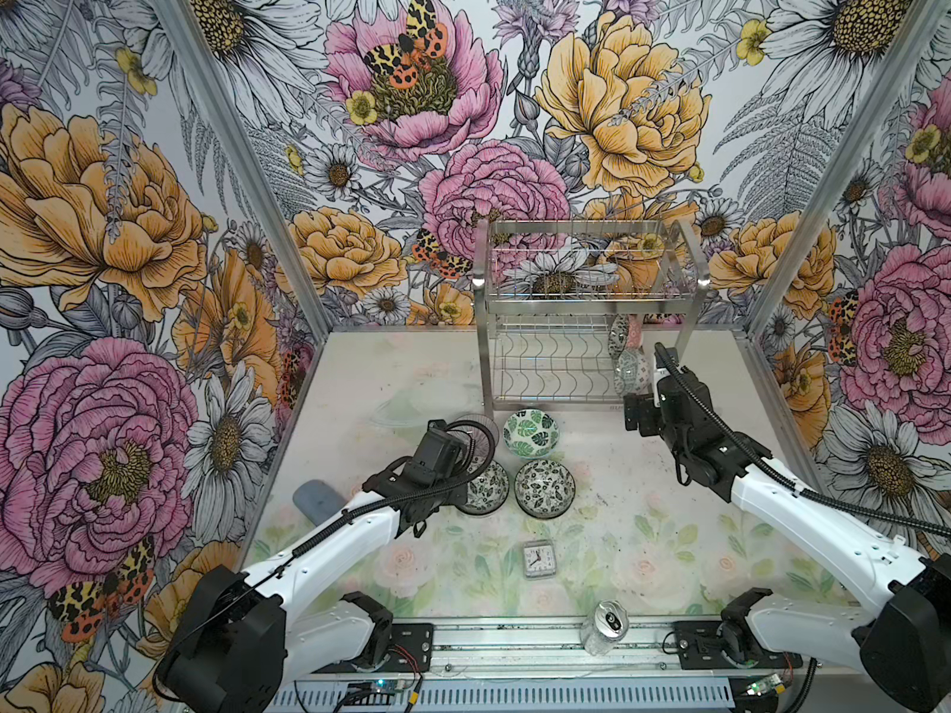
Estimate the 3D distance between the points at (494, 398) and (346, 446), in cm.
34.0
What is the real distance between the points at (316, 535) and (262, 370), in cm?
61.3
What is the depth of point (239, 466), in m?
0.898
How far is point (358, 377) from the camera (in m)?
1.119
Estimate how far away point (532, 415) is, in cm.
100.2
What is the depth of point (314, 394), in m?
1.087
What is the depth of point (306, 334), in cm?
118.0
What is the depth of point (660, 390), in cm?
63.0
